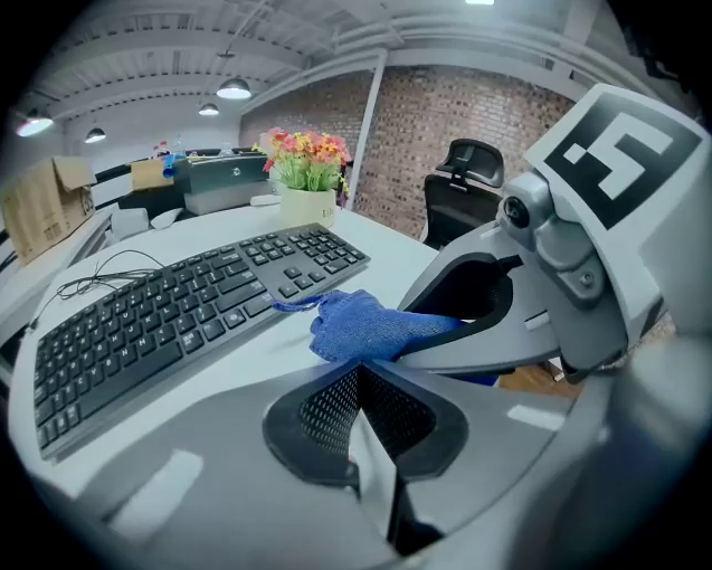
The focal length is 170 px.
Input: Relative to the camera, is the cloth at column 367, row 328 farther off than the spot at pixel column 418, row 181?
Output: No
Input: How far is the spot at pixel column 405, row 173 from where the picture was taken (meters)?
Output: That's 1.696 m.
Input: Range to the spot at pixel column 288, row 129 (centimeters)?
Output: It's 241.5 cm away.
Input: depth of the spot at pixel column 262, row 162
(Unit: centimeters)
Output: About 38.1 cm from the camera.
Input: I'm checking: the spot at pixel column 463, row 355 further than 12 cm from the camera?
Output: No
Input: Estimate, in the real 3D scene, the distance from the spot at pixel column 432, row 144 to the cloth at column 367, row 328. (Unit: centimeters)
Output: Around 213.1 cm, point to point.
